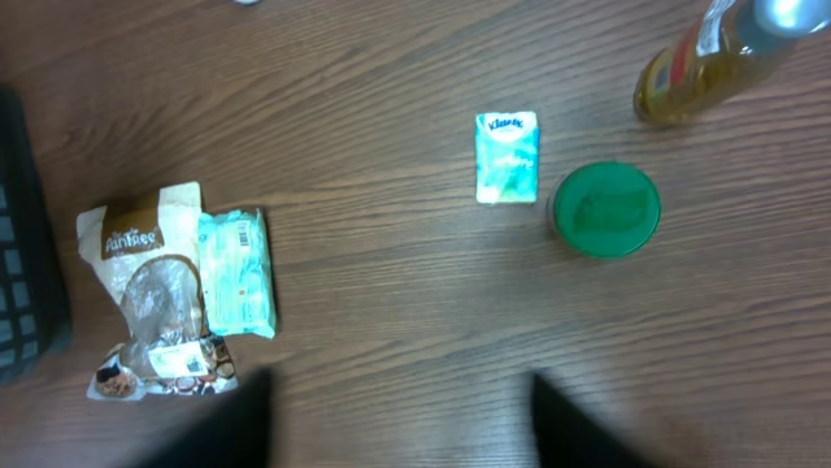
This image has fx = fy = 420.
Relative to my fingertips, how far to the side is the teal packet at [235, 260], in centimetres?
17.8 to the left
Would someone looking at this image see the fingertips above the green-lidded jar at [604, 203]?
no
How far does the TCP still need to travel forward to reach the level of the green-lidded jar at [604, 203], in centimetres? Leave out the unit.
19.2
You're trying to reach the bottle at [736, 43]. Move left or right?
right
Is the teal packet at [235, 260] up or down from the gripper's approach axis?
down
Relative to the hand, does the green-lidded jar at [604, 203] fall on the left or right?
right
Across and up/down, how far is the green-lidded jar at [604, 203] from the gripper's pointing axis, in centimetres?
12.7 to the right / 2.8 down
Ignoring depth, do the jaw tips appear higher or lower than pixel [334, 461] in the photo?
higher
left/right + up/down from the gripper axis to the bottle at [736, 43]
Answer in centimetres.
16.1 to the right / 7.0 up
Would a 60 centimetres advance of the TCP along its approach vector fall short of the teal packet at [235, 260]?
no
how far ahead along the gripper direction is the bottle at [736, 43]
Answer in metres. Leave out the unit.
0.157
